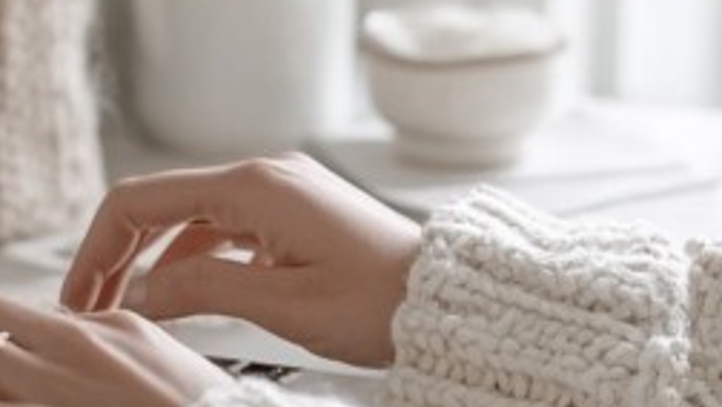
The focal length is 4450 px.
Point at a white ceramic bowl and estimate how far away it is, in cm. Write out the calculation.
Location: (462, 81)
Edge pixels: (368, 75), (562, 84)
Span in pixels = sqrt((562 - 368)^2 + (84 - 75)^2) = 194 px
Physical span ≈ 9.7 cm
Depth = focal length * physical span / span in pixels = 4450 * 9.7 / 194 = 222.5 cm
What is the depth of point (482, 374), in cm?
176.7
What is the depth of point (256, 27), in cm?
227.2
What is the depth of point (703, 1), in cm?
271.3
